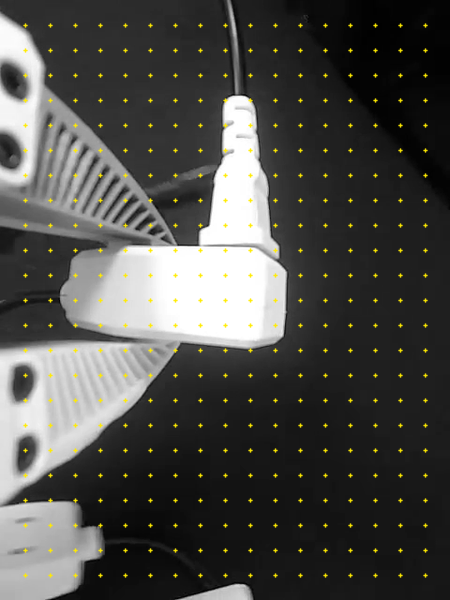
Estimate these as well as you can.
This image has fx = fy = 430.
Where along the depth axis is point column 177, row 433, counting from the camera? Roughly 190 mm
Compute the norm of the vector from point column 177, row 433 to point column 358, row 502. Roughly 90 mm
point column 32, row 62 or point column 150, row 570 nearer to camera Point column 32, row 62
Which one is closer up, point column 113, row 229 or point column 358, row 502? Point column 113, row 229
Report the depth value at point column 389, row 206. Roughly 251 mm
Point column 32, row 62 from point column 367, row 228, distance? Roughly 205 mm
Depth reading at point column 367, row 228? Roughly 244 mm
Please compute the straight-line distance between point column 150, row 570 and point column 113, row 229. Roughly 147 mm
